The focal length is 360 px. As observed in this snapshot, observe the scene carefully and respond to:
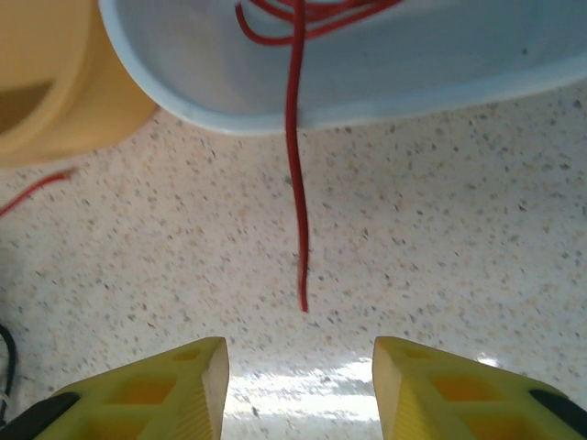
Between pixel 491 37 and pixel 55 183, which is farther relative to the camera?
pixel 55 183

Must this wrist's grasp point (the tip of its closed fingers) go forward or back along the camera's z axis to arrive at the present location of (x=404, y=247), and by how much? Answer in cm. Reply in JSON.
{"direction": "forward", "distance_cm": 6.4}

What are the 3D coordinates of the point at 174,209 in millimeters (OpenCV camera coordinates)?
(-60, -7, 178)

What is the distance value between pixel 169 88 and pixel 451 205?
11.8cm

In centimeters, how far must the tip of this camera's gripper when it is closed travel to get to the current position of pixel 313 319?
7.6

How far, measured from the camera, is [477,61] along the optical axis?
0.467ft

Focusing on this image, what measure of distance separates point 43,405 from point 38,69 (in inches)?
7.41

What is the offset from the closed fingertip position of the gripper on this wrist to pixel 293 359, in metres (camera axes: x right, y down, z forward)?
(-0.002, 0.030, 0.078)

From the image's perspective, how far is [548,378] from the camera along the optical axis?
0.15 metres

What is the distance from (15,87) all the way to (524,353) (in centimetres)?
27.7

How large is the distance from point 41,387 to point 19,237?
86 mm

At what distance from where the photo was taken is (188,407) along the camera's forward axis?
64mm

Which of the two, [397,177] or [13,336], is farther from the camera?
[13,336]

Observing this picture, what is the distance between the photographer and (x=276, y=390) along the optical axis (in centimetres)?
17.4

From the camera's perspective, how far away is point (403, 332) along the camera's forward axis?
160mm

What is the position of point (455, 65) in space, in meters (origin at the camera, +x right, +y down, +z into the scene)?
(0.065, -0.064, 0.144)

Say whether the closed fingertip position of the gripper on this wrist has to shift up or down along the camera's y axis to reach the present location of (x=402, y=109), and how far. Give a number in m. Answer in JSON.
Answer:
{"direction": "up", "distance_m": 0.064}

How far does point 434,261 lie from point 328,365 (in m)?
0.07

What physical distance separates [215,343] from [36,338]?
0.18m

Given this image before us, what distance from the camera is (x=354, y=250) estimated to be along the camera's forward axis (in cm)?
16.1

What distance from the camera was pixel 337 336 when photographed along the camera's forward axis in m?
0.17

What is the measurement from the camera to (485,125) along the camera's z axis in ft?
0.48

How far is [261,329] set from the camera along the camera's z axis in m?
0.17

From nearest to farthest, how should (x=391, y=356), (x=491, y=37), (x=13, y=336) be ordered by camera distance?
1. (x=391, y=356)
2. (x=491, y=37)
3. (x=13, y=336)

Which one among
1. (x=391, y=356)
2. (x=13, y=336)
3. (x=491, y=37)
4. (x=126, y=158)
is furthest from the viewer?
(x=13, y=336)

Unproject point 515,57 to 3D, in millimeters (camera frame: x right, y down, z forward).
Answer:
(87, -65, 139)

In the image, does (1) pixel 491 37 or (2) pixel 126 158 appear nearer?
(1) pixel 491 37
